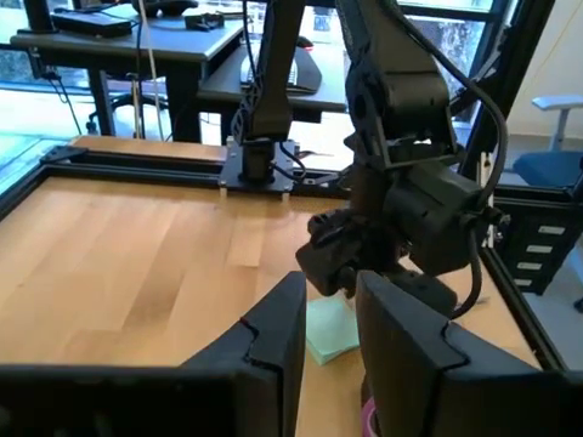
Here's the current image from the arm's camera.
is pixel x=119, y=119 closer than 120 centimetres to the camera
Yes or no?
no
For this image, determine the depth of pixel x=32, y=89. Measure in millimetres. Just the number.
3218
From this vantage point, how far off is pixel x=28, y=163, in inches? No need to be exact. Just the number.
94
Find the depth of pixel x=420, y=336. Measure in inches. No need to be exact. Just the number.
3
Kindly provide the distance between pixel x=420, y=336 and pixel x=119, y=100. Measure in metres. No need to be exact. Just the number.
2.97
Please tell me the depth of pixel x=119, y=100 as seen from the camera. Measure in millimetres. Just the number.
2659
